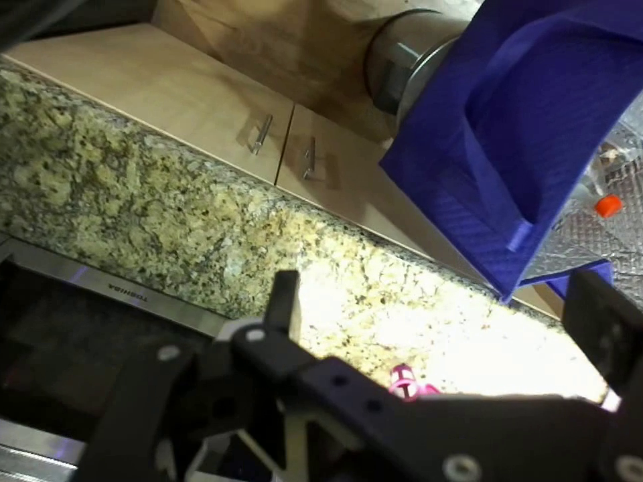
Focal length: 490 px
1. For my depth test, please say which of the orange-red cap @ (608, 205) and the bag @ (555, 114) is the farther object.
the orange-red cap
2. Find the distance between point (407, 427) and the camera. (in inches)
approximately 3.1 inches
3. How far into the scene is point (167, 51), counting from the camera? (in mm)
approximately 1098 millimetres
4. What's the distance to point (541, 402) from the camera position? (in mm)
approximately 95 millimetres
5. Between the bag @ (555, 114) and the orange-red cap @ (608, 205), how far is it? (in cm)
approximately 23.6 centimetres
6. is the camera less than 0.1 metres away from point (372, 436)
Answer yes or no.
yes
